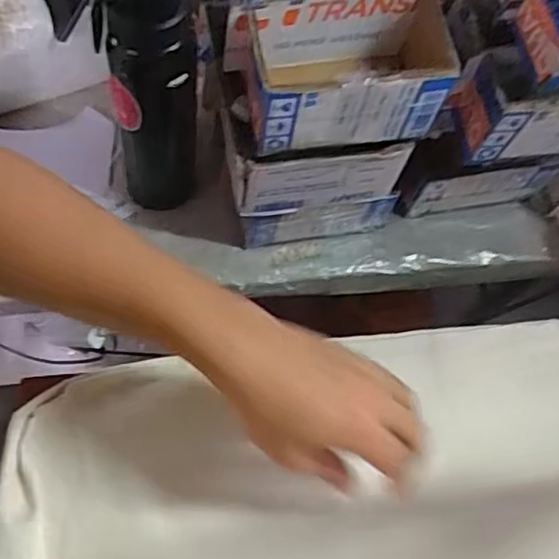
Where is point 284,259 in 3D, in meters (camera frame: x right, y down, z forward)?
(0.001, -0.019, 0.695)

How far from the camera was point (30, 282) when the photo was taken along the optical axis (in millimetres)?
344

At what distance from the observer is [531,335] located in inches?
20.88

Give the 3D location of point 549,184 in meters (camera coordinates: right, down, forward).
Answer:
(0.286, -0.097, 0.737)

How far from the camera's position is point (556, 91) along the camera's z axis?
53.1 cm

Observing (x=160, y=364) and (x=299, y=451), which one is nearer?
(x=299, y=451)

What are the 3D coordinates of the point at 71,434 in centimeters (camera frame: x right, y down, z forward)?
(-16.1, 11.9, 44.3)

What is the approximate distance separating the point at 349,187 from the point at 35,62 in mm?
379

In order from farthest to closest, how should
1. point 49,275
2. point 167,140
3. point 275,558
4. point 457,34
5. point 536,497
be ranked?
point 167,140 > point 457,34 > point 536,497 > point 275,558 > point 49,275

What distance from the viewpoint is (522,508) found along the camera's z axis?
1.551 ft

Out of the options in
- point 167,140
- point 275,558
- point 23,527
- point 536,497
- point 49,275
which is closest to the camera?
point 49,275

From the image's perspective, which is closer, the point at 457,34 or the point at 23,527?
the point at 23,527

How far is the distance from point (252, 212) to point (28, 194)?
298 millimetres

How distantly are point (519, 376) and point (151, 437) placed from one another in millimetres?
295

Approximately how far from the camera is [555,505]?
0.48m

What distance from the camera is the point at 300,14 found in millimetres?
542

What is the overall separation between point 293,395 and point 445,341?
0.20 meters

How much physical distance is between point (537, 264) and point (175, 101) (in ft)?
1.43

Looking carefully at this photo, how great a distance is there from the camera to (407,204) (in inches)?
28.84

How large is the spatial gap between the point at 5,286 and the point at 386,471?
0.26 meters

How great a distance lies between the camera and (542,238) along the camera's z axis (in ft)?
2.45

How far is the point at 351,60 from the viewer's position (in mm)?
604

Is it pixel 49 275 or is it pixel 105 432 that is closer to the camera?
pixel 49 275
